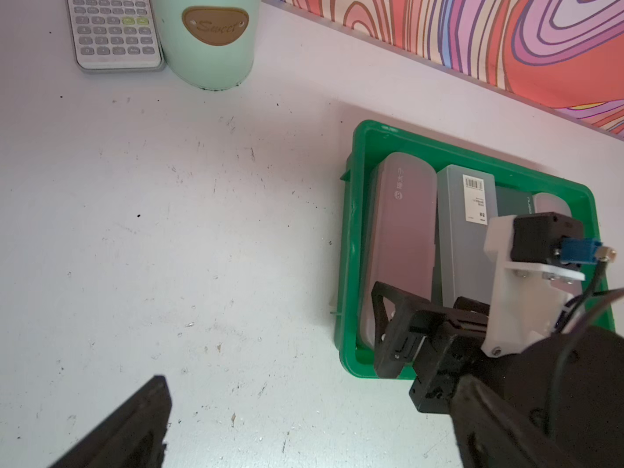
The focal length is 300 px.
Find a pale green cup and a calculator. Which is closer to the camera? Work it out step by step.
Pale green cup: at (206, 35), depth ≈ 27.3 cm
Calculator: at (111, 17), depth ≈ 31.1 cm
Compare the depths: 27.3 < 31.1
Closer to the camera: pale green cup
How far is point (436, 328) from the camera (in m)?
0.208
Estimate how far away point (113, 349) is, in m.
0.262
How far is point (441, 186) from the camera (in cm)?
36.9
